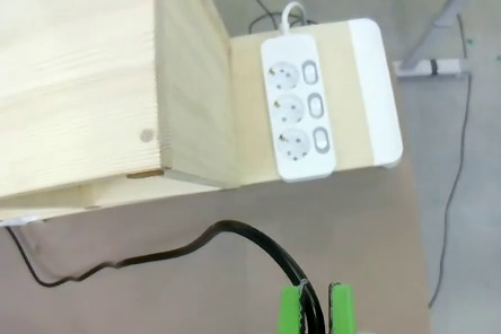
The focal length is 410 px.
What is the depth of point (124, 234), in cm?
55.8
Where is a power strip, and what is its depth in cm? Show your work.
Location: (301, 134)
Edges: (269, 110), (326, 102)
Size in the image = √((326 − 269)² + (110 − 102)²) = 58 px
Actual size ≈ 6.7 cm
Depth = focal length × actual size ÷ size in the image = 410 × 6.7 ÷ 58 = 47.4 cm
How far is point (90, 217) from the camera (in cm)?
55.7
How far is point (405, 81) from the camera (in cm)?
148.1
